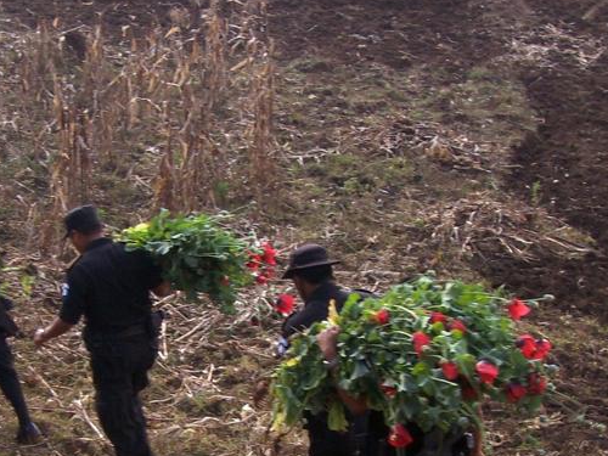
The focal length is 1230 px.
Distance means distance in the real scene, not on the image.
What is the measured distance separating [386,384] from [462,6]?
16938 mm

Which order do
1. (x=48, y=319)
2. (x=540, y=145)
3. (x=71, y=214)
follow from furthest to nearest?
(x=540, y=145), (x=48, y=319), (x=71, y=214)

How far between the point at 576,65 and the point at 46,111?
331 inches

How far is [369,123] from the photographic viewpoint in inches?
626

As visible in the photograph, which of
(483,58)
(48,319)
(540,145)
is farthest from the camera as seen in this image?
(483,58)

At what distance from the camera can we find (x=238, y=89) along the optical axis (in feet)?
52.6

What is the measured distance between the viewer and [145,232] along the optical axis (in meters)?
7.23

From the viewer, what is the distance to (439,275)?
12.0 metres

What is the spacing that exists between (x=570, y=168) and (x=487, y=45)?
15.8 feet

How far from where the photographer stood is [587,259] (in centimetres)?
1274

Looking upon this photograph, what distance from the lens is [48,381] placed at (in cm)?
938

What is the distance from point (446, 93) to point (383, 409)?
12.6 meters

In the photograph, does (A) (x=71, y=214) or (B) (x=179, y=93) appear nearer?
(A) (x=71, y=214)

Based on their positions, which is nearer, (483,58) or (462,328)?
(462,328)

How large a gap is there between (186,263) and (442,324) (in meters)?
2.26

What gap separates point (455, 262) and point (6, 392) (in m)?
5.55

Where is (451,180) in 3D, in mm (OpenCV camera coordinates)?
(1705, -543, 14496)

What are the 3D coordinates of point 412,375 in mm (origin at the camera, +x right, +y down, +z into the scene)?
(443, 601, 5045)

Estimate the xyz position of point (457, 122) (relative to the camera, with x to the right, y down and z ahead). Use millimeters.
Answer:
(2000, -1373, 16391)

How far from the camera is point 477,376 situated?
202 inches

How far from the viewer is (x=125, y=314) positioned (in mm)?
7108

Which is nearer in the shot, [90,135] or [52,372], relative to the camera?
[52,372]

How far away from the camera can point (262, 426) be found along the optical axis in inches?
349
